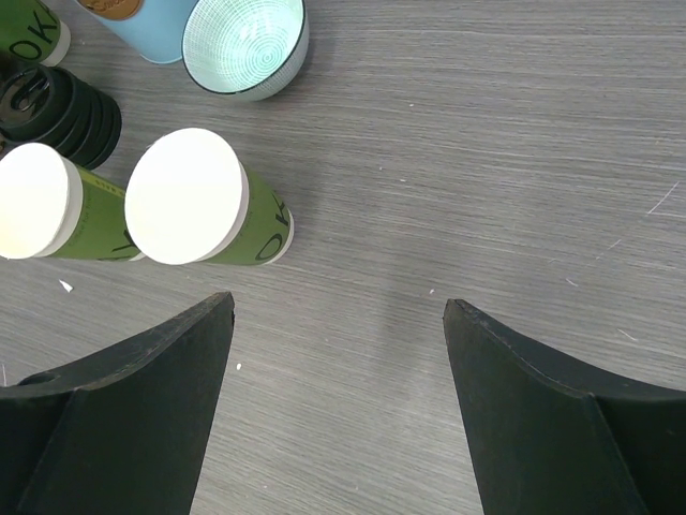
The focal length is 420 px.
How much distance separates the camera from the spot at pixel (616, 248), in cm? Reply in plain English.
The spot at pixel (616, 248) is at a depth of 28.2 cm.
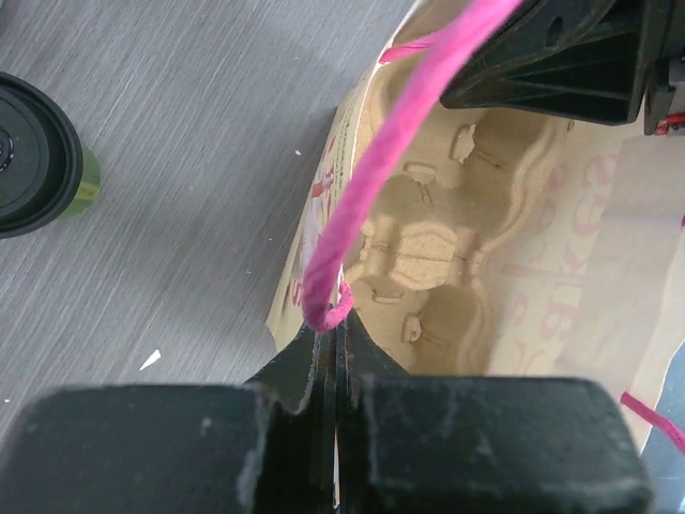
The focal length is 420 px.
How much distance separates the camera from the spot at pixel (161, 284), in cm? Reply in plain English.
The spot at pixel (161, 284) is at a depth of 35.1 cm.
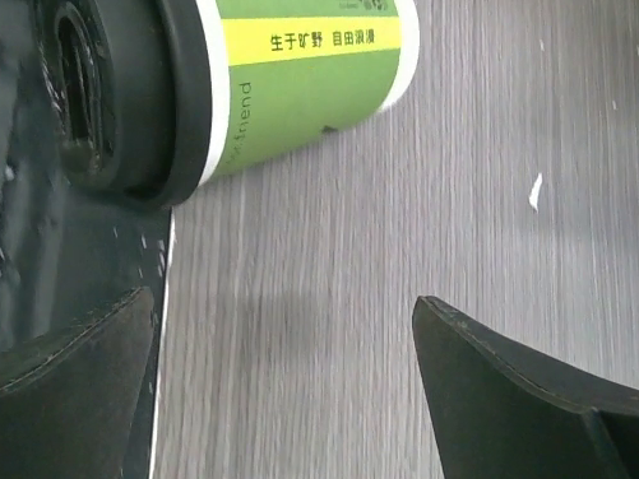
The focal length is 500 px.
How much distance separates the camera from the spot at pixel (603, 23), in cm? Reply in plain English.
The spot at pixel (603, 23) is at a depth of 35.2 cm.
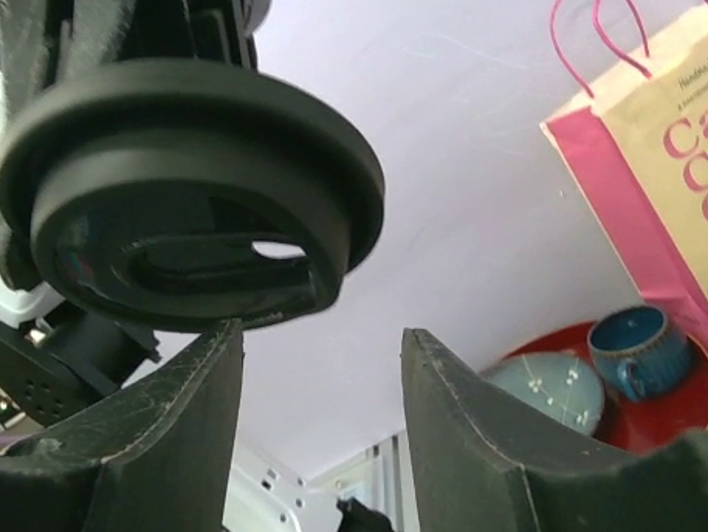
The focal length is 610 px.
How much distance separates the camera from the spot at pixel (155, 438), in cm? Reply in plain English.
The spot at pixel (155, 438) is at a depth of 7.8 cm.
